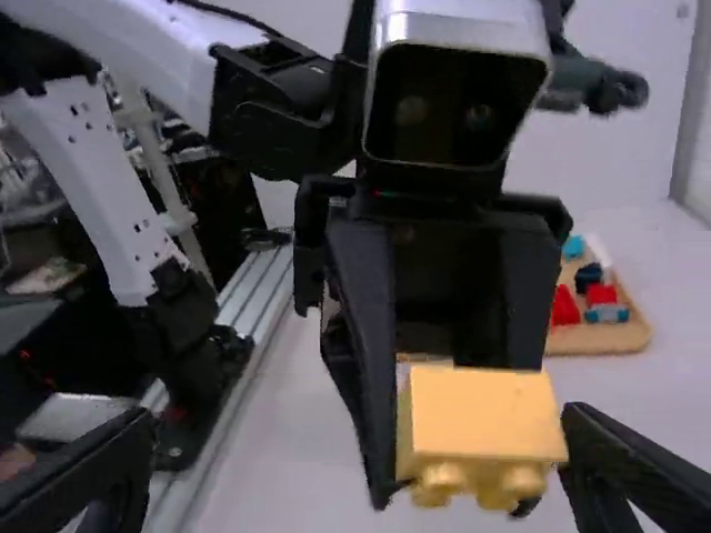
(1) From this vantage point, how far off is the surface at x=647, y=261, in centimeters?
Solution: About 62.3 centimeters.
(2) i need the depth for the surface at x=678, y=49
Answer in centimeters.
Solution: About 68.8 centimeters.
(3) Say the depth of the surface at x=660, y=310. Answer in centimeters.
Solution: About 53.1 centimeters.
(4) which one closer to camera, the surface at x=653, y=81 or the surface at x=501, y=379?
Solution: The surface at x=501, y=379.
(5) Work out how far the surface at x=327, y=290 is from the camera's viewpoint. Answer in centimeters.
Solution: About 17.0 centimeters.
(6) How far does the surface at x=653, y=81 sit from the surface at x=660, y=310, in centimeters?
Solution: About 42.3 centimeters.
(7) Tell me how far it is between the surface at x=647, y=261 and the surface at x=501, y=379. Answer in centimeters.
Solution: About 65.5 centimeters.
